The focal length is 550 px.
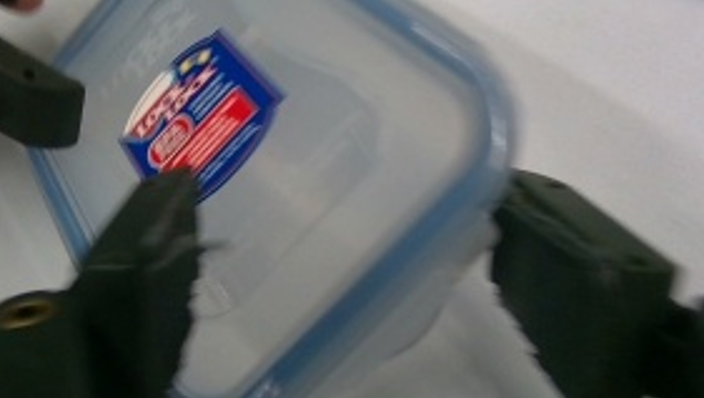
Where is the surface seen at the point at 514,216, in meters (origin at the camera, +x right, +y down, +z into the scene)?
(0.025, 0.003, 0.088)

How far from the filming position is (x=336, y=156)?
11.6 cm

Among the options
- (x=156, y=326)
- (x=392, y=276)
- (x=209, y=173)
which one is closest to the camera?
(x=156, y=326)

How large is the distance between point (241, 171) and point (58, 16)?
189 millimetres

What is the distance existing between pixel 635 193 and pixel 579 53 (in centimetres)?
4.5

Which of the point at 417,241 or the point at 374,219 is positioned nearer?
the point at 417,241

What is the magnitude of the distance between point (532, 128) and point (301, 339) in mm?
91

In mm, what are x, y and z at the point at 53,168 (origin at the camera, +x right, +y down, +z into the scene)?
(-87, -9, 151)

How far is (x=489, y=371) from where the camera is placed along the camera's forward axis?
0.449 feet

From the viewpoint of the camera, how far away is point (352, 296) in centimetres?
10.7

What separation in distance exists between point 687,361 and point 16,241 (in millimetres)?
212

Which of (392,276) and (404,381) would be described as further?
(404,381)

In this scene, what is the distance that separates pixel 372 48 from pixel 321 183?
1.18 inches

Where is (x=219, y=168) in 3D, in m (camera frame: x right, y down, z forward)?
(-0.032, -0.007, 0.127)

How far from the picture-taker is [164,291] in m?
0.072

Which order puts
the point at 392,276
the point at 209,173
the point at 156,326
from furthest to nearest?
1. the point at 209,173
2. the point at 392,276
3. the point at 156,326

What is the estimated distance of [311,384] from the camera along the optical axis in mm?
110

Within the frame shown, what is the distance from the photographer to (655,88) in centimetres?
15.3

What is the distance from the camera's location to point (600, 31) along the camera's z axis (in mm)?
164

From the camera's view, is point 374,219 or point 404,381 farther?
point 404,381

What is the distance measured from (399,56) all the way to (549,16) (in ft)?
0.305

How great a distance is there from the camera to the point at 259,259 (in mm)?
119

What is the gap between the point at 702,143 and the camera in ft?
0.471
